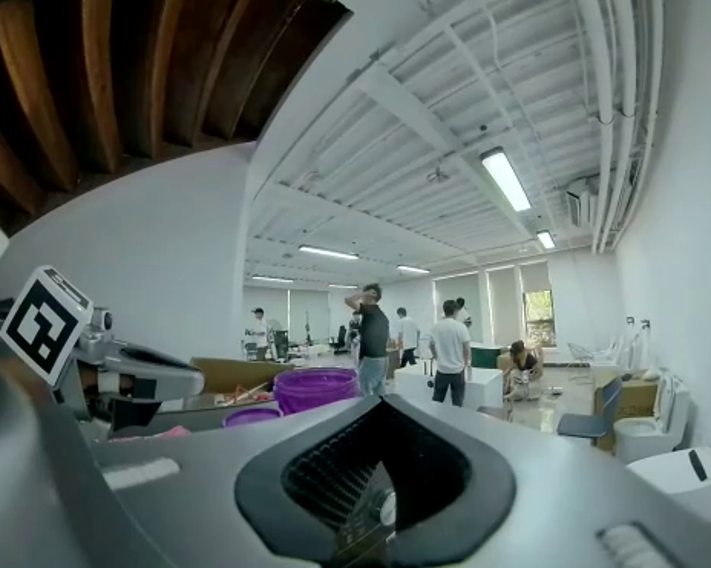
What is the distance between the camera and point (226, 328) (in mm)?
1504

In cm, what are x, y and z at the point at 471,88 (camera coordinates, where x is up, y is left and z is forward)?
(134.3, -73.6, 116.3)

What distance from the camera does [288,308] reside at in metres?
4.534

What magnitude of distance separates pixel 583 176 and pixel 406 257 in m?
3.394

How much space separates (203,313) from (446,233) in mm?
3692

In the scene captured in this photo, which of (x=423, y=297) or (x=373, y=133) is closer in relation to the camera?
(x=373, y=133)

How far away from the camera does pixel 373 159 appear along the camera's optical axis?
205.4cm

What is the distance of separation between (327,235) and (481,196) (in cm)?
249.0

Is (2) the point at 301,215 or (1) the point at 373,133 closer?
(1) the point at 373,133

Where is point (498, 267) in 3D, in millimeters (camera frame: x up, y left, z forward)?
(370, -3060, 4387)

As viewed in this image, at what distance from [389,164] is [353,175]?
1.360 ft

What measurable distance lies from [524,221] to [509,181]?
1.882 m

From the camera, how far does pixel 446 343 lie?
7.713 ft

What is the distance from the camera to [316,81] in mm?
1022

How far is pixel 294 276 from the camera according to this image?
4.492 meters

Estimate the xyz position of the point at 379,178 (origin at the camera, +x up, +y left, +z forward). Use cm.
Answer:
(113.4, -23.5, 234.6)

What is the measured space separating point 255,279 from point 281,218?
5.230 ft

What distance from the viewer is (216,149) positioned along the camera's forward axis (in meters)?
1.470

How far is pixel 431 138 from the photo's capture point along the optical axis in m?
1.473

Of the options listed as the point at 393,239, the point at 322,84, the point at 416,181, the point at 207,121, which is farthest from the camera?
the point at 393,239

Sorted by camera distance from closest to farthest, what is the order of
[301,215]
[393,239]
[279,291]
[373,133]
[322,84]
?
[322,84]
[373,133]
[301,215]
[393,239]
[279,291]

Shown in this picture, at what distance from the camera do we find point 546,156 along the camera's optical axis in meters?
1.624

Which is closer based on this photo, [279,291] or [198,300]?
[198,300]
